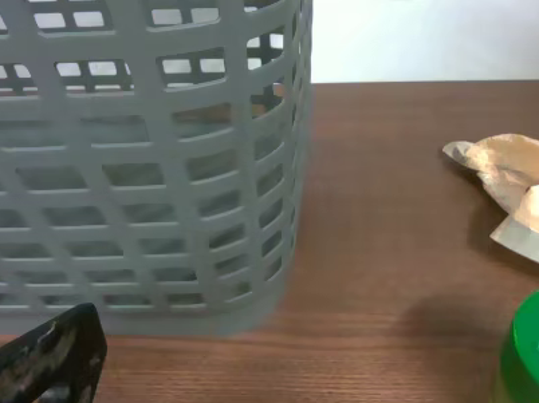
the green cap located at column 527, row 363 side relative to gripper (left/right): Right.
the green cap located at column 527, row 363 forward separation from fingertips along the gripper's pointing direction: 0.051 m.
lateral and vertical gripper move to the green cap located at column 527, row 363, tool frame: 0.076 m right / 0.069 m down.
